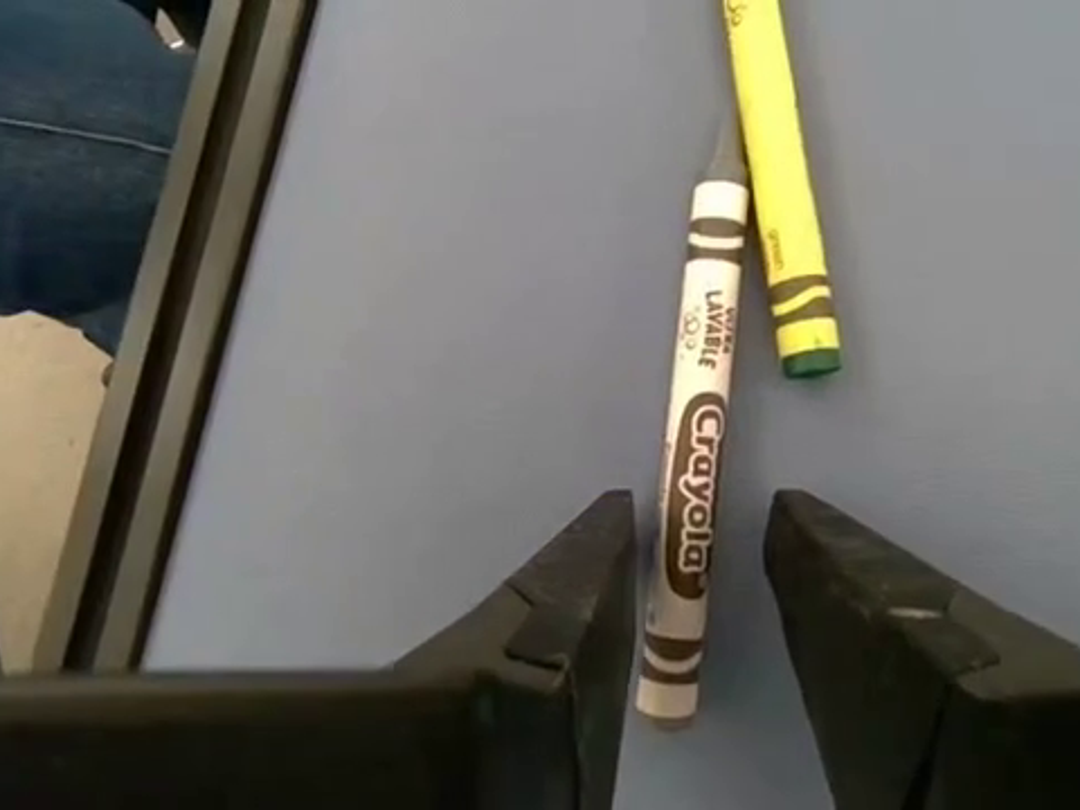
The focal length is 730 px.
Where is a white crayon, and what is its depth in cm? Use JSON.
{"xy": [691, 507], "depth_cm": 10.0}
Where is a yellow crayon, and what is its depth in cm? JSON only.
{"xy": [770, 192], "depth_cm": 10.3}
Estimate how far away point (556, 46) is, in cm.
11.7
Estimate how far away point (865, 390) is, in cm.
10.3
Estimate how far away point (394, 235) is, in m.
0.119
